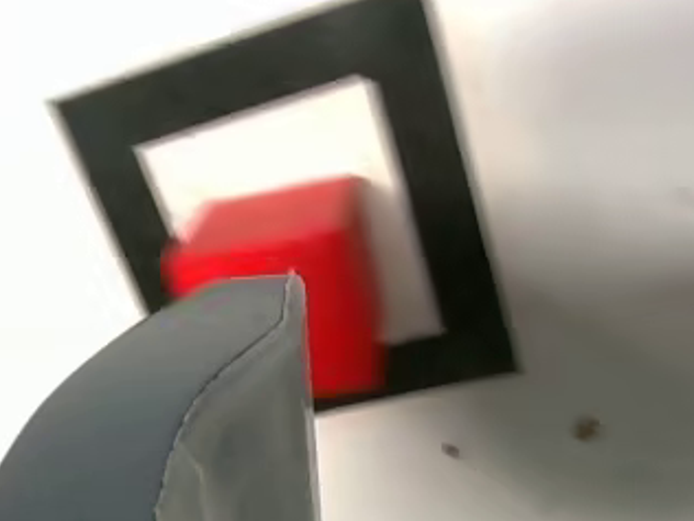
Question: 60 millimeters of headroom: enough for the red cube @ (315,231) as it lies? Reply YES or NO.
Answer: YES

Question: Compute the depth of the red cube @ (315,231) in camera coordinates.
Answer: 186 millimeters

